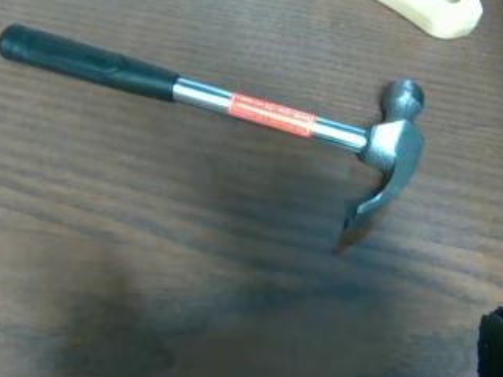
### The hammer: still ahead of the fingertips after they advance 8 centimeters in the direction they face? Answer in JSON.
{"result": true}

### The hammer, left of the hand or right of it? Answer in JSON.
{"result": "right"}

